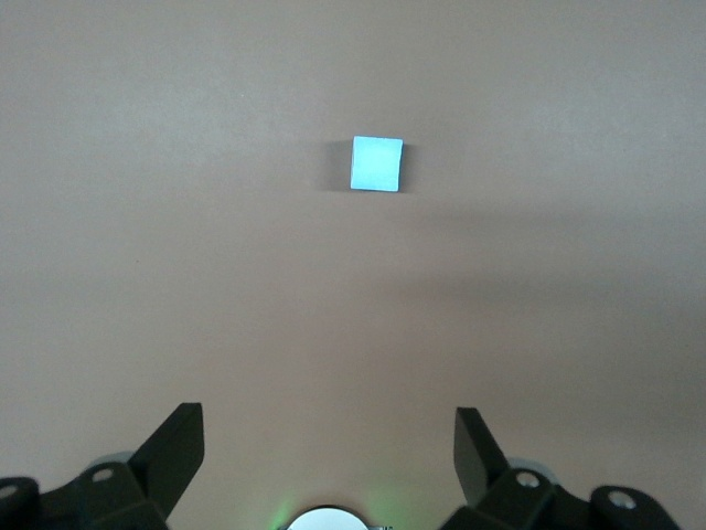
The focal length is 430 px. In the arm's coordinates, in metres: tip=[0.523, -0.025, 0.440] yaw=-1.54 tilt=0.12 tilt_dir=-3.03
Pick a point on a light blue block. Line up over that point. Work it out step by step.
Light blue block: pixel (376, 155)
Spot straight below the gripper: (345, 250)
Error right in the image ≈ 0.041 m
Error up in the image ≈ 0.124 m
Image right, in the arm's axes = (cos(yaw), sin(yaw)) = (cos(-1.54), sin(-1.54)) = (0.031, -1.000)
Image up, in the arm's axes = (-sin(yaw), cos(yaw)) = (1.000, 0.031)
Move = error right * image right + error up * image up = 0.041 * (0.031, -1.000) + 0.124 * (1.000, 0.031) = (0.125, -0.037) m
New position = tip + move = (0.523, -0.025) + (0.125, -0.037) = (0.648, -0.062) m
Length of the move = sqrt(0.125^2 + (-0.037)^2) = 0.130 m
Lined up before the move (within 0.02 m)? 0.130 >= 0.02, so no
